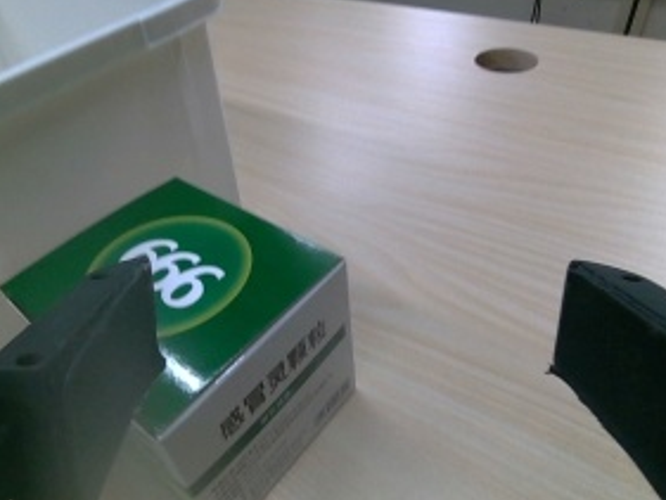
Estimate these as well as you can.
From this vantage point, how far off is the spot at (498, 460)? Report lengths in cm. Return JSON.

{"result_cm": 18.8}

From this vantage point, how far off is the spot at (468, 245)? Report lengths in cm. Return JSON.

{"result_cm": 27.2}

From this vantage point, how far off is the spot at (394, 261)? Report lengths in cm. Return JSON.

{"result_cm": 26.7}

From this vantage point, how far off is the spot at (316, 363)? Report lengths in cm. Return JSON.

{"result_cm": 17.2}

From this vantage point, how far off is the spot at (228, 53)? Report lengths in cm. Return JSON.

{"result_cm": 49.0}

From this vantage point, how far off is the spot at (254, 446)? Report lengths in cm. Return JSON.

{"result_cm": 16.1}

